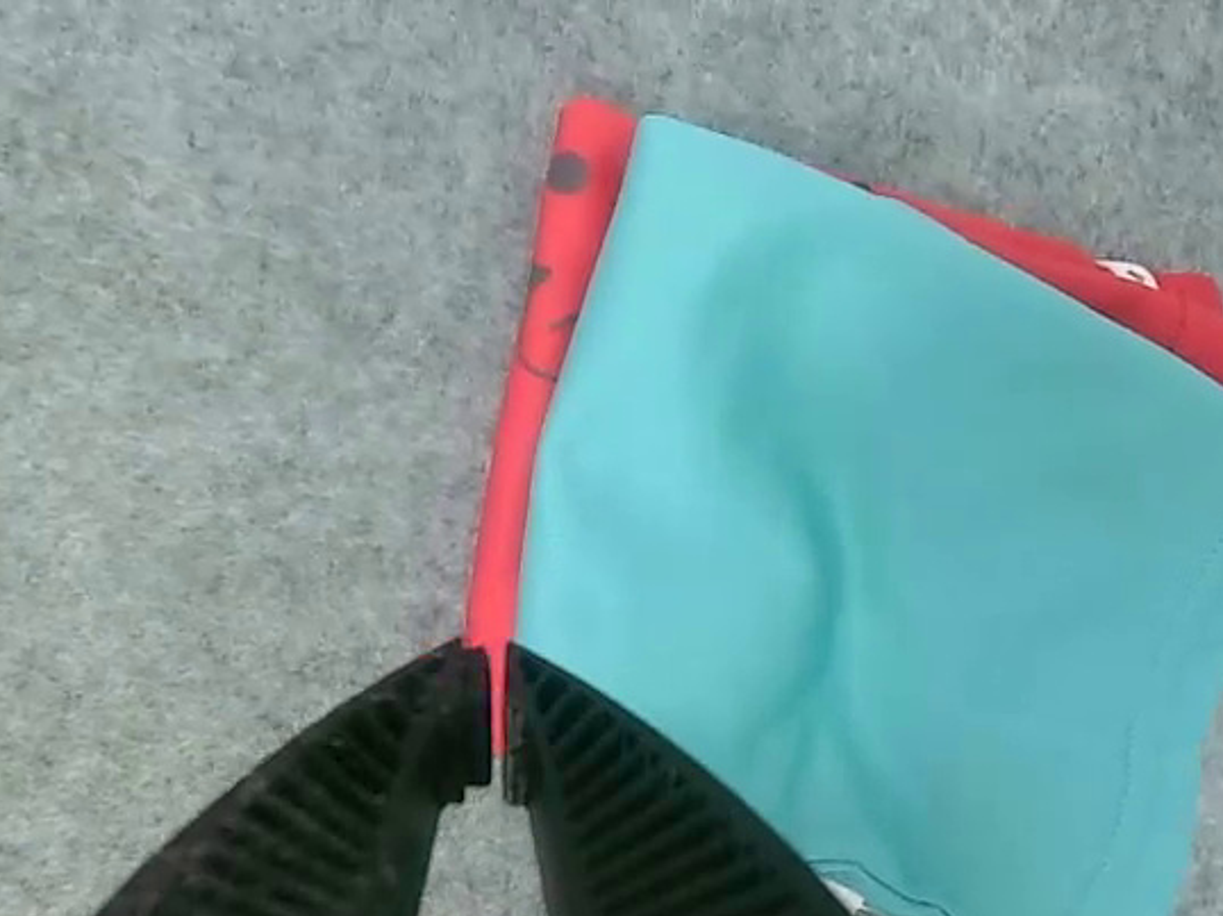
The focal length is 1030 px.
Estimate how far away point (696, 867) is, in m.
0.10
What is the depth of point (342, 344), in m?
0.24
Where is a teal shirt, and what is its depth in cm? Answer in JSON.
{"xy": [930, 551], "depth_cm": 22.0}
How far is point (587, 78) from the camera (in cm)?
24.0
